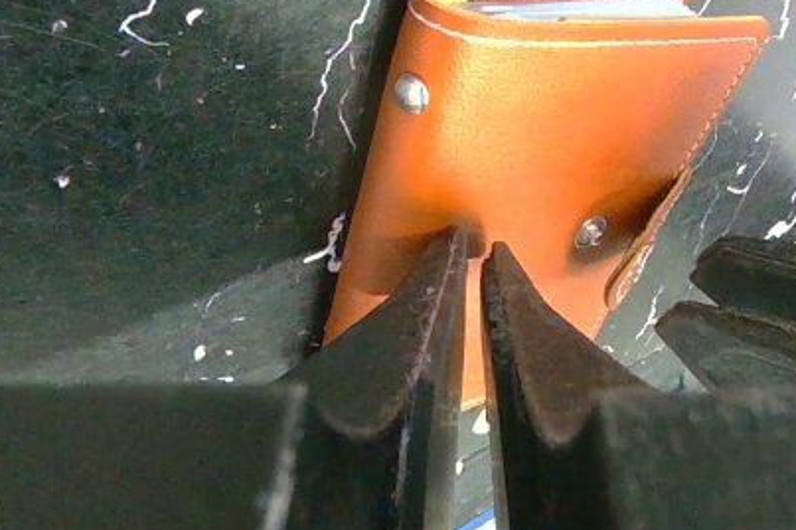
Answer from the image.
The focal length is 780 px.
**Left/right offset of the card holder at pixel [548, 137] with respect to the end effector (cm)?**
right by 1.4

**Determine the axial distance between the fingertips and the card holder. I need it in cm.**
0.9

